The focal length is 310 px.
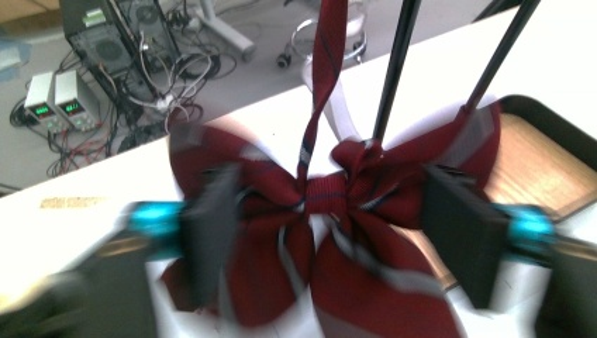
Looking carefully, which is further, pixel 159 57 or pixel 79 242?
pixel 159 57

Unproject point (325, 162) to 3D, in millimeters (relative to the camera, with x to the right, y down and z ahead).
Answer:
(23, -5, 263)

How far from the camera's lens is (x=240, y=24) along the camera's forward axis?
5.381 feet

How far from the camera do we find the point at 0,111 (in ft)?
4.459

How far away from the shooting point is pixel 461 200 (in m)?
0.078

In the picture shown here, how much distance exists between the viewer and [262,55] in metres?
1.448

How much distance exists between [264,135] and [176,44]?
1.328 meters

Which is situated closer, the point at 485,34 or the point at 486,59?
the point at 486,59

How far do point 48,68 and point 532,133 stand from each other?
200.8cm

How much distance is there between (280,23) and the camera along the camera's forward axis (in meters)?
1.612

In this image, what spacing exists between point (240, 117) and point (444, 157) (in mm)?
244

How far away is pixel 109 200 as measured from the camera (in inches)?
10.05

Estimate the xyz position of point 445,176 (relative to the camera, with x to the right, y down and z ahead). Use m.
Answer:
(0.044, 0.002, 0.092)

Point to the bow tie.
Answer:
[352, 190]

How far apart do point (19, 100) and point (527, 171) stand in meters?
1.902

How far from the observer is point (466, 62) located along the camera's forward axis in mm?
332

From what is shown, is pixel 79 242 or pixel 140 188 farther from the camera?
pixel 140 188

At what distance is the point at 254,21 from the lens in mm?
1641
